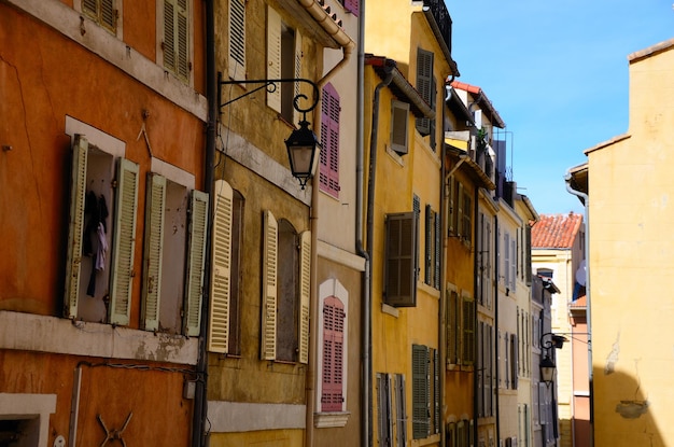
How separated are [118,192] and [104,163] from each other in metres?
0.25

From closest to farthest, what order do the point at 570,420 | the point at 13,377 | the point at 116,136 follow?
1. the point at 13,377
2. the point at 116,136
3. the point at 570,420

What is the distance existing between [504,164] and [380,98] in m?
16.2

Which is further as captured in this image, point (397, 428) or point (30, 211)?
point (397, 428)

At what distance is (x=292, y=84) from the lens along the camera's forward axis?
47.4 feet

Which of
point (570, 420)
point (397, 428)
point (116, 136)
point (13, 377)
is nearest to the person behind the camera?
point (13, 377)

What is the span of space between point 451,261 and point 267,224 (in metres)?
12.9

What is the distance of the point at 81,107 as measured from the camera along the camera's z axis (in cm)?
880

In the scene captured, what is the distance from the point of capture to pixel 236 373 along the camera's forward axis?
12.0 meters

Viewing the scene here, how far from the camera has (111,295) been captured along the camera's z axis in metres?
9.23

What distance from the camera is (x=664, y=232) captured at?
20469 millimetres

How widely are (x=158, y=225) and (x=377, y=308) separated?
28.2 ft

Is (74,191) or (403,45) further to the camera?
(403,45)

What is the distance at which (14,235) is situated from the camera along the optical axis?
7.88 meters

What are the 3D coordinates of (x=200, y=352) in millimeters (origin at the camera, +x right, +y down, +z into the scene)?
(-1230, 1167, 10984)

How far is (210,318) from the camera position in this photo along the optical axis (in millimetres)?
11180

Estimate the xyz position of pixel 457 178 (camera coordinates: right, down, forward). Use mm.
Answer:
(2590, -976, 26234)

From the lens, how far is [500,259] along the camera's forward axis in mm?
32844

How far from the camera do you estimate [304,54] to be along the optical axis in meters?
14.7

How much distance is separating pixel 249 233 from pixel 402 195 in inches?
311

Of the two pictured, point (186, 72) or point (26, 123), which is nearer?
point (26, 123)

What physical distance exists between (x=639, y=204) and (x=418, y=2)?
5102 millimetres

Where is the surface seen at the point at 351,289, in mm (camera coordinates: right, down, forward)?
(202, 911, 16859)
